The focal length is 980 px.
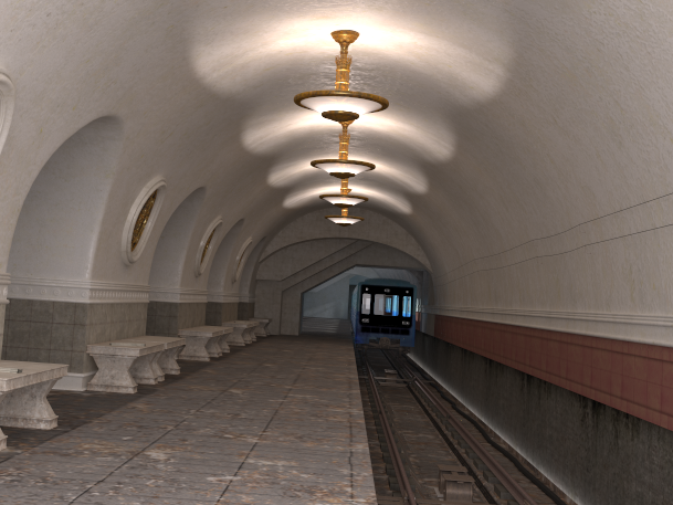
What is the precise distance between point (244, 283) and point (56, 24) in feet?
72.6

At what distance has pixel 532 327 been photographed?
14.4m

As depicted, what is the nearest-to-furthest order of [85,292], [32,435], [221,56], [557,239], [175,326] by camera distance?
[32,435]
[221,56]
[85,292]
[557,239]
[175,326]

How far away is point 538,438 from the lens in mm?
14175

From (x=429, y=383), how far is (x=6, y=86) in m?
23.0

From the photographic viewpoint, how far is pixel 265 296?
3108cm

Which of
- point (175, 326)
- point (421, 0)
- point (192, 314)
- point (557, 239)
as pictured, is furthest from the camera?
point (192, 314)

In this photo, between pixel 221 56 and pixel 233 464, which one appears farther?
pixel 221 56

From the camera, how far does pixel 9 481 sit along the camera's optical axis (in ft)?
18.8

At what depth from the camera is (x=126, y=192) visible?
1147 cm

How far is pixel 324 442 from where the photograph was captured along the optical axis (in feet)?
27.0

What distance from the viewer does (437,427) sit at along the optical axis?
62.8ft

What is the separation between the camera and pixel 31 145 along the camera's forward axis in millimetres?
7937

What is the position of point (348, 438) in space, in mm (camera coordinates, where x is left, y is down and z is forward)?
(-99, 1603, 8610)

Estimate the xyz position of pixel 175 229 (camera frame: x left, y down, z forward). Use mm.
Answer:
(2778, -398, 16735)

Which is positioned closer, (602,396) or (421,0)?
(421,0)

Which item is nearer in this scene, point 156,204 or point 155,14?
point 155,14

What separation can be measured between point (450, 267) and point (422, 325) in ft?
34.1

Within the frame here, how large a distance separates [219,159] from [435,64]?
16.3 ft

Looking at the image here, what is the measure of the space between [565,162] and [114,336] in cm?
585

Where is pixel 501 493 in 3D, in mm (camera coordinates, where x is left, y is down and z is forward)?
(-1931, 2834, 11890)

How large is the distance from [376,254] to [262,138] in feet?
55.2

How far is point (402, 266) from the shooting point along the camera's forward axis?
31895 mm
